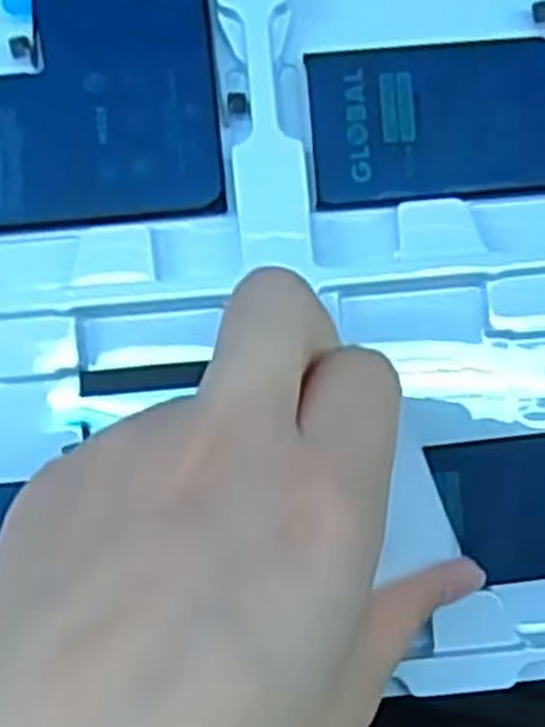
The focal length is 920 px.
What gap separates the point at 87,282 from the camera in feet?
0.810

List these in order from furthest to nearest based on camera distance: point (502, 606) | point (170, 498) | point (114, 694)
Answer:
point (502, 606), point (170, 498), point (114, 694)

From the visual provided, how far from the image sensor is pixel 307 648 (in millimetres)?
169

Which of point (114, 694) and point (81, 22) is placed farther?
point (81, 22)

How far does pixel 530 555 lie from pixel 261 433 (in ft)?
0.312

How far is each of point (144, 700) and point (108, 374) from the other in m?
0.109

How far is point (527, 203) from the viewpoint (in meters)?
0.245

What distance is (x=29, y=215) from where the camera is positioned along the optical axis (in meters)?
0.250

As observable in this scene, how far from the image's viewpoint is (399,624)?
0.663ft

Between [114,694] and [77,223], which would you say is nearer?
[114,694]

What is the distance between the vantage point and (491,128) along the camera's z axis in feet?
0.812

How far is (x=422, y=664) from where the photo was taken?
0.761 feet

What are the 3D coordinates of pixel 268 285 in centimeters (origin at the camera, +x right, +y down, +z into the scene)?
(-0.1, -1.6, 20.6)

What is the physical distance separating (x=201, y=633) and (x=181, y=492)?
2.8 cm

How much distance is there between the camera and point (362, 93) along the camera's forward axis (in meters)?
0.248

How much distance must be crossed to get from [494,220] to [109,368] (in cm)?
10.8

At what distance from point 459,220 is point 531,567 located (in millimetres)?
93

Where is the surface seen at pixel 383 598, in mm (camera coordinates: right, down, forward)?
(24, 51, 195)

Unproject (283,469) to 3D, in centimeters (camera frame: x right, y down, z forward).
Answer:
(0.2, 2.0, 17.6)

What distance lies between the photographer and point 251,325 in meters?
0.199

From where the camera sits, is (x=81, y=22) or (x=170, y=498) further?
(x=81, y=22)

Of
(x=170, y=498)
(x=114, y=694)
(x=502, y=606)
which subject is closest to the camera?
(x=114, y=694)

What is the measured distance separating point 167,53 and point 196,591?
0.484 feet
